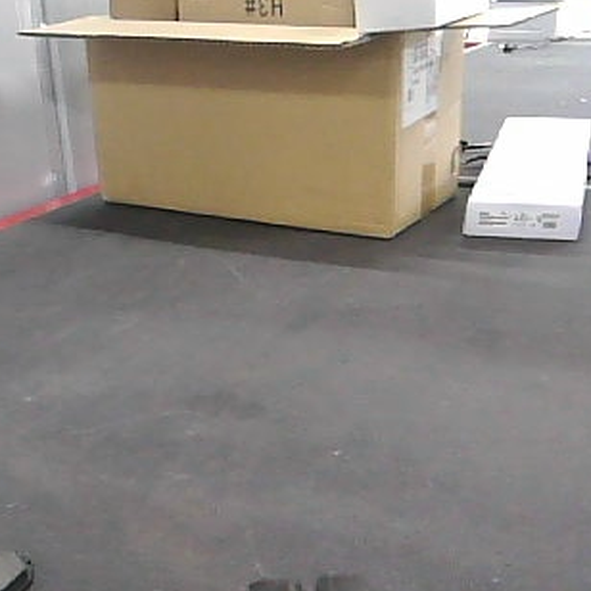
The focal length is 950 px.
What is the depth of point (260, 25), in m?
1.182
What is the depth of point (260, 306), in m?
0.999
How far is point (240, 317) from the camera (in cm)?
96.7
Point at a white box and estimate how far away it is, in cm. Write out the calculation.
Pixel: (530, 187)
Edge pixels: (479, 174), (587, 180)
Size in pixels = √((587 - 479)² + (180 - 174)²) = 108 px
Actual size ≈ 13.9 cm
Distance from the camera = focal length · actual size / size in pixels = 950 · 13.9 / 108 = 122.3 cm
